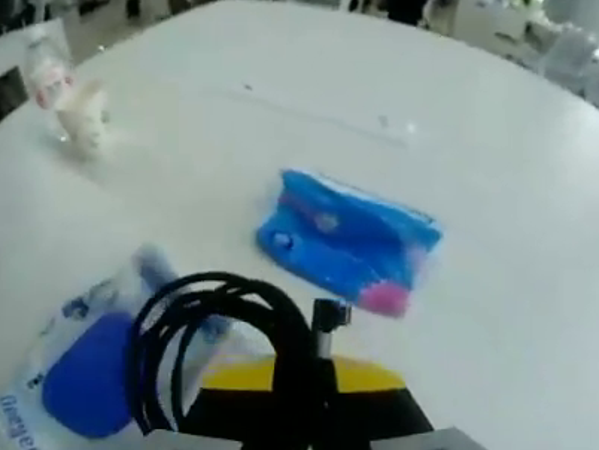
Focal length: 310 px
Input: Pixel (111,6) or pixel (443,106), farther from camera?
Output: I'd go with pixel (111,6).
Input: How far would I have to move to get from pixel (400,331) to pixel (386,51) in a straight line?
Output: Estimated: 22.0in.
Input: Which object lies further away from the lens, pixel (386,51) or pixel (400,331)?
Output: Pixel (386,51) sits farther back.
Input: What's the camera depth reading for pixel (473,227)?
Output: 10.8in from the camera.
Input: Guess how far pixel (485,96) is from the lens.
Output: 18.3in.
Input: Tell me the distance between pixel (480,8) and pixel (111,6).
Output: My estimate is 182.9in.
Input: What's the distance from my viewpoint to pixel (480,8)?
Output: Depth: 73.5in.
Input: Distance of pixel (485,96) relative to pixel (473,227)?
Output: My estimate is 13.5in.
